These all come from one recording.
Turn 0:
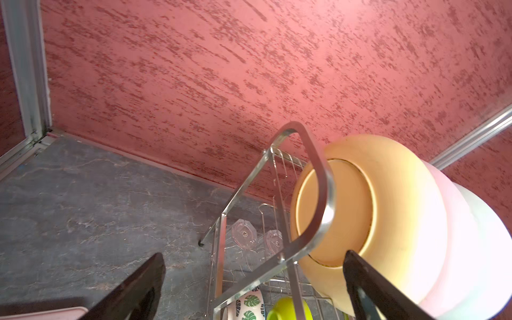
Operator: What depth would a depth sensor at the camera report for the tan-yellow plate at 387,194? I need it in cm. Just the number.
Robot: 16.6
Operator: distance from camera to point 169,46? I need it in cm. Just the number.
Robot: 39.0
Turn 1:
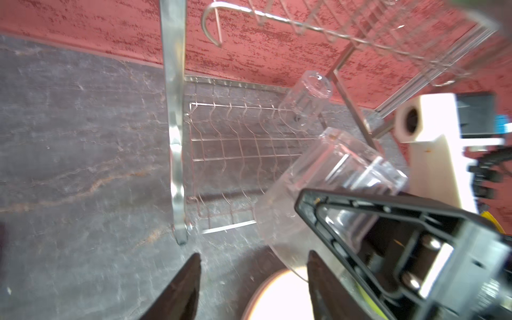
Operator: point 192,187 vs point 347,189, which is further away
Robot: point 192,187
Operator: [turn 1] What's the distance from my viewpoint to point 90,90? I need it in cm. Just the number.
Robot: 33.9
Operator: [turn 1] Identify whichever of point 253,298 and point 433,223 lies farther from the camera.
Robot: point 253,298
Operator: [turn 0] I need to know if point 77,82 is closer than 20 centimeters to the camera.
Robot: No
